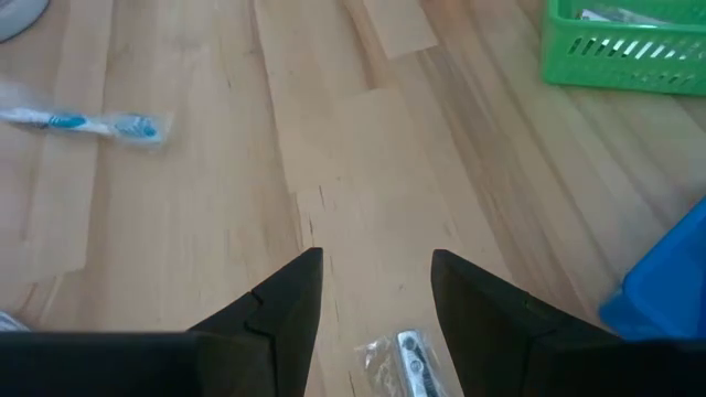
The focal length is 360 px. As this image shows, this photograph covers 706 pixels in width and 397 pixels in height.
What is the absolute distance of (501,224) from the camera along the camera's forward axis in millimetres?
206

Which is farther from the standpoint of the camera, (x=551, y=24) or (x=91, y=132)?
(x=91, y=132)

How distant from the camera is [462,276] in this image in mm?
84

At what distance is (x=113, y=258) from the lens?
0.742ft

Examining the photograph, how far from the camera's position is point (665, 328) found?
4.92 inches

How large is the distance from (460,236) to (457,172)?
42 mm

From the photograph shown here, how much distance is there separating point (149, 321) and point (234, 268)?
56mm

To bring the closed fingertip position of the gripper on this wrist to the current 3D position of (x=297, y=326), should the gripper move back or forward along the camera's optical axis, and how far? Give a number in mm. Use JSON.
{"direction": "back", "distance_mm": 36}

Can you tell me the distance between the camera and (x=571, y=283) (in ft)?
0.612

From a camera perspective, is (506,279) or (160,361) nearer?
(160,361)

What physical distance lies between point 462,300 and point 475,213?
136 mm

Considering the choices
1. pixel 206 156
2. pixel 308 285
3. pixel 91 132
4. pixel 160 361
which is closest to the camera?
pixel 160 361

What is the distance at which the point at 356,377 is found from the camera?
180 mm

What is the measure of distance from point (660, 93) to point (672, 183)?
0.067m

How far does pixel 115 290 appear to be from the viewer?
0.217m

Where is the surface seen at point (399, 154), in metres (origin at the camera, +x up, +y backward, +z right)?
(0.029, -0.234, 0.032)

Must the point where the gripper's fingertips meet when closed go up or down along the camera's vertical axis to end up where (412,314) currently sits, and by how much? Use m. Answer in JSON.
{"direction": "down", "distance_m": 0.042}

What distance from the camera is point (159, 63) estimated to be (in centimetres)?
30.2

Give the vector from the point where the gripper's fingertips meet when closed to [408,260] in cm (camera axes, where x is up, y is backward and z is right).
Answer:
(-1.6, -9.4, 2.2)

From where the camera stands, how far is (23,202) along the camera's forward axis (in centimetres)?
25.5

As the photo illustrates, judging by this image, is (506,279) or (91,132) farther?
(91,132)

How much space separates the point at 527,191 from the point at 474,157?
1.47 inches

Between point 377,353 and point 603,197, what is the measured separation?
0.155 m

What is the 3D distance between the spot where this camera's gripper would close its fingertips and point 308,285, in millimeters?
34

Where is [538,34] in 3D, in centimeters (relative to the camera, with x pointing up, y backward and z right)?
(12.2, -26.3, 13.9)

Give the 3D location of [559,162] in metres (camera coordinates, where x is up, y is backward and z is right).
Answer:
(0.023, -0.217, 0.127)

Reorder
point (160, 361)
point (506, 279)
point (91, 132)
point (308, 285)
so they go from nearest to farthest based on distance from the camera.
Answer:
point (160, 361) → point (308, 285) → point (506, 279) → point (91, 132)
